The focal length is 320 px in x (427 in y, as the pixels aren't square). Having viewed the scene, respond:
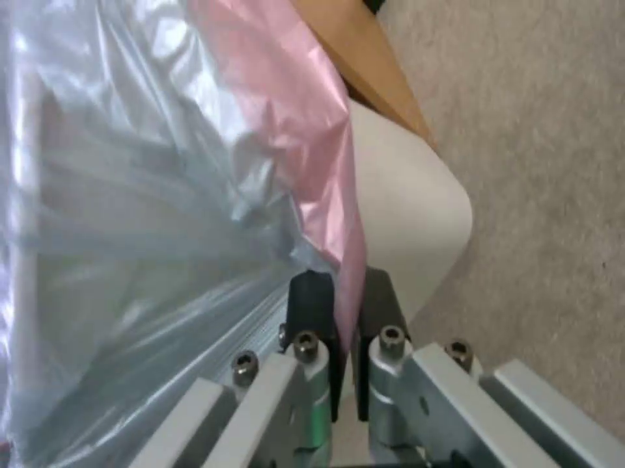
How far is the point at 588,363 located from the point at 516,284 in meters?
0.083

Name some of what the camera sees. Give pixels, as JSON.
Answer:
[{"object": "bag", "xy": [163, 182]}]

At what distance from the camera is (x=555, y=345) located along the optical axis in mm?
318

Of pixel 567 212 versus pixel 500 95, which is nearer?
pixel 567 212

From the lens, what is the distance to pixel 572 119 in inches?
13.88

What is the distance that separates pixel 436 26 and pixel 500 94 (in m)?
0.168

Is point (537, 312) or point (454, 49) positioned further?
point (454, 49)

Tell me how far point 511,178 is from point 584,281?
0.118 metres

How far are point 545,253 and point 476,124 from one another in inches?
6.48

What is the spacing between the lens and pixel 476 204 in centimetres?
41.5

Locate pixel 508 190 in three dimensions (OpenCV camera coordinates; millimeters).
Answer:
(239, -40, 387)

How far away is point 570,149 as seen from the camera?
0.347 meters

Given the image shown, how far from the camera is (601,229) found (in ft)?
1.021

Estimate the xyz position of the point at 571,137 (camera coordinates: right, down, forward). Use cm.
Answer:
(28.6, -7.9, 34.9)

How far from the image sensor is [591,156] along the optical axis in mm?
331

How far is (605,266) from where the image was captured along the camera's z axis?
0.304 meters

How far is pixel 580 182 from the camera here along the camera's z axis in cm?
33.3

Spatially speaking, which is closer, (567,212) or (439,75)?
(567,212)
